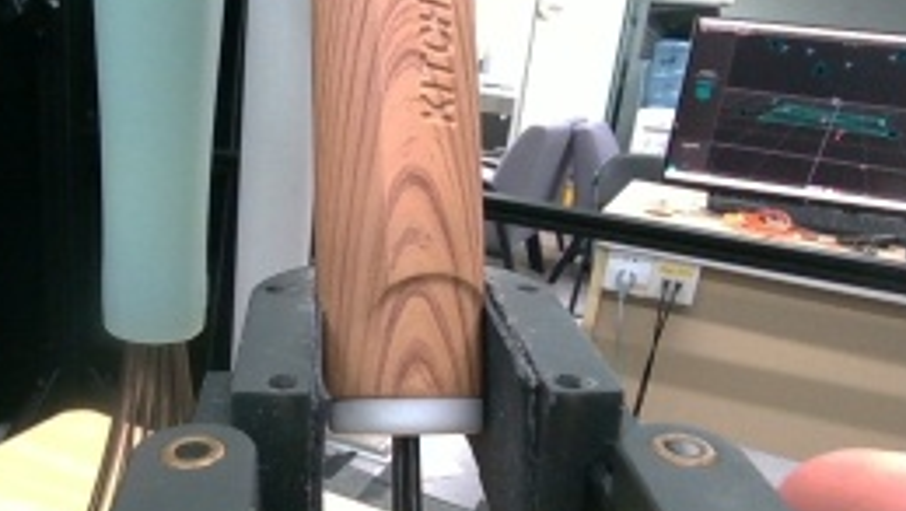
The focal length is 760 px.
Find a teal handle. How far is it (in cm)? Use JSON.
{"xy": [155, 103], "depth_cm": 14.2}
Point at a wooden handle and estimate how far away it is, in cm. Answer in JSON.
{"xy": [397, 155], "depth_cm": 9.9}
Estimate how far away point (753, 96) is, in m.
1.583
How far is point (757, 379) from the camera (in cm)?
147.5
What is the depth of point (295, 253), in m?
0.197
